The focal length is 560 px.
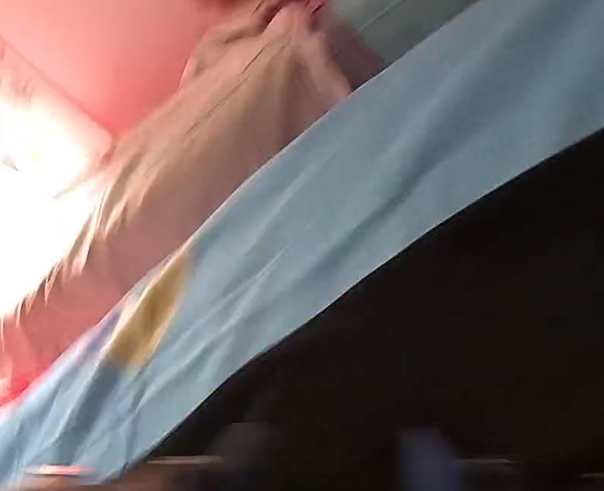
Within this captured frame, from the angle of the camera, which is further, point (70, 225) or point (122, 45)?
point (122, 45)

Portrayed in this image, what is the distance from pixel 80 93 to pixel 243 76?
33.64 inches

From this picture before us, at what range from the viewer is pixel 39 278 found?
1.033 metres

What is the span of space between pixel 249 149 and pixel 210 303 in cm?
51.0

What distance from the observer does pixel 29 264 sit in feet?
3.790

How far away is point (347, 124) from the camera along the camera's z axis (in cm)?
35.7

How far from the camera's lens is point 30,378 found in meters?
1.082

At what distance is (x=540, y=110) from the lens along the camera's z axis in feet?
0.725

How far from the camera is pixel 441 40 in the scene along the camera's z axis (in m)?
0.342

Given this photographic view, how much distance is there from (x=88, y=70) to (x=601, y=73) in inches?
58.80

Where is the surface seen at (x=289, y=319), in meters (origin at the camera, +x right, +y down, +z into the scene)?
(-0.006, 0.035, 0.268)

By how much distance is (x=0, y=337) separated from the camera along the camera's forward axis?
1075 millimetres

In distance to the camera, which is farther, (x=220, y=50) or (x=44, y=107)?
(x=44, y=107)

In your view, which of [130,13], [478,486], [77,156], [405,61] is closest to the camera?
[478,486]

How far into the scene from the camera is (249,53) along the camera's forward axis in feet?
3.022

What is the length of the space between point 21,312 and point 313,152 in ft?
2.934

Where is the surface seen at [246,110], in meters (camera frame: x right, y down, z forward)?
(-0.082, -0.197, 0.807)

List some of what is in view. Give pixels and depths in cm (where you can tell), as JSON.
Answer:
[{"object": "sheet", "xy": [405, 110], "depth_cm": 30.8}, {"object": "pants", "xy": [594, 262]}]
